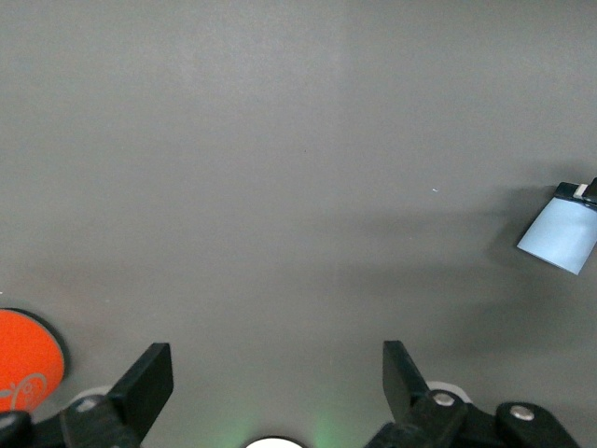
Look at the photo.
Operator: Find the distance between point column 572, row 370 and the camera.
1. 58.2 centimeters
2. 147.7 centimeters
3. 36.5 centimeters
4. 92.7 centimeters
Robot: 1.
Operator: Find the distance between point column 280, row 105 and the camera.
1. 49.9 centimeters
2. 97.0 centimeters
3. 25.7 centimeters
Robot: 1.
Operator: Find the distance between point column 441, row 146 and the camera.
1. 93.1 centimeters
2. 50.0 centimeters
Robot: 2.
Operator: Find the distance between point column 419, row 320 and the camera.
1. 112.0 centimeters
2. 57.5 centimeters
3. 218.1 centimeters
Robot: 2.
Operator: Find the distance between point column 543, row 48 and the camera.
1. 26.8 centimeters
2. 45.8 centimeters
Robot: 2.
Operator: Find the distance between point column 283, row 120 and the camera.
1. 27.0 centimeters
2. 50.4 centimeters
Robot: 2.
